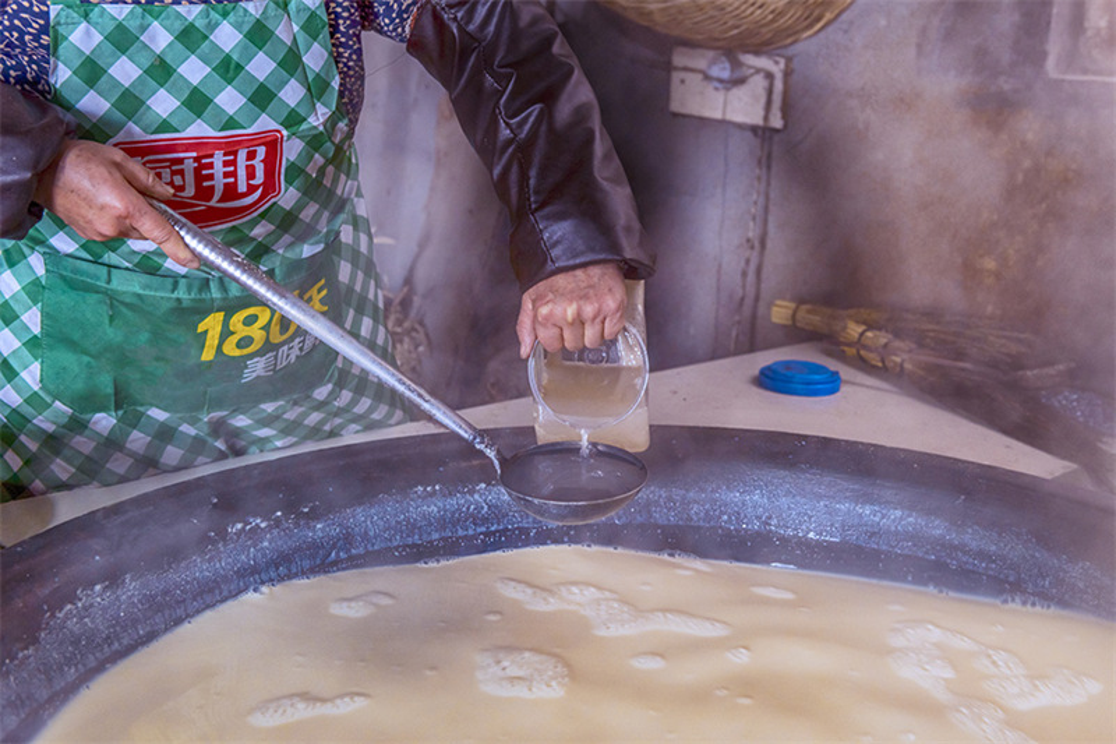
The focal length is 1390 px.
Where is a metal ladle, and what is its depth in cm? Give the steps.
Position in the image: (519, 472)
Opposite edges: (155, 208), (615, 510)
Size in pixels = sqrt((615 - 155)^2 + (510 - 208)^2) = 550 px
Real size ≈ 44.9 cm
Depth = focal length * real size / size in pixels = 1390 * 44.9 / 550 = 113.5 cm
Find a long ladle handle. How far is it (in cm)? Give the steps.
Position in the image: (320, 325)
Opposite edges: (149, 200), (501, 459)
Size in pixels = sqrt((501 - 149)^2 + (459 - 200)^2) = 437 px
Real size ≈ 33.0 cm
Depth = focal length * real size / size in pixels = 1390 * 33.0 / 437 = 105.0 cm
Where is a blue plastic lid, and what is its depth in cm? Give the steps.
Position in the image: (800, 378)
Opposite edges: (759, 374), (840, 381)
Size in pixels = sqrt((840 - 759)^2 + (381 - 374)^2) = 81 px
Real size ≈ 9.0 cm
Depth = focal length * real size / size in pixels = 1390 * 9.0 / 81 = 154.4 cm
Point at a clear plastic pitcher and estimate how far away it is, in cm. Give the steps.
Position in the image: (596, 388)
Opposite edges: (541, 443), (642, 285)
Size in pixels = sqrt((642 - 541)^2 + (443 - 285)^2) = 188 px
Real size ≈ 17.0 cm
Depth = focal length * real size / size in pixels = 1390 * 17.0 / 188 = 125.7 cm
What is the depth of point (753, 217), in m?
1.972
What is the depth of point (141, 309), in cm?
129.4
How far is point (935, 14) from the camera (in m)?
1.645
